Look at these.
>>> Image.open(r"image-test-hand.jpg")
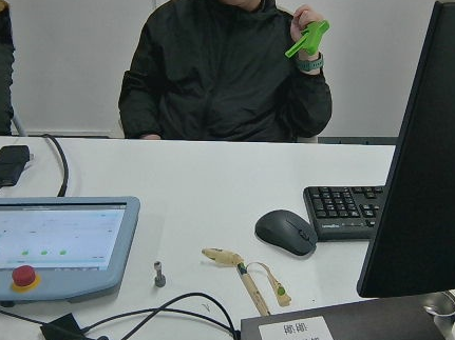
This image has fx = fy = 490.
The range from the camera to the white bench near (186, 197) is 35.7 in.
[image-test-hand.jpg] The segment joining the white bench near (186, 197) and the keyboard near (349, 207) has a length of 11.7 in.
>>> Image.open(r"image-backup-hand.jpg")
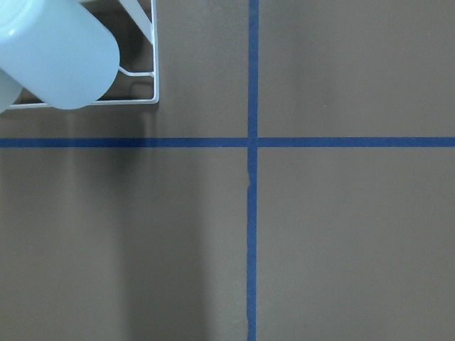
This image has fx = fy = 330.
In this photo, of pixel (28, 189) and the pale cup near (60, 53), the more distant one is pixel (28, 189).
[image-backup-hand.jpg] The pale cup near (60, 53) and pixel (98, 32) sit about 1.5 in from each other.
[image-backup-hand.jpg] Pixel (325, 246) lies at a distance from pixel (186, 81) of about 8.6 in.
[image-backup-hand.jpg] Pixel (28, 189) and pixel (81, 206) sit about 2.4 in from each other.
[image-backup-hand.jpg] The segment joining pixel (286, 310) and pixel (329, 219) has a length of 4.1 in.
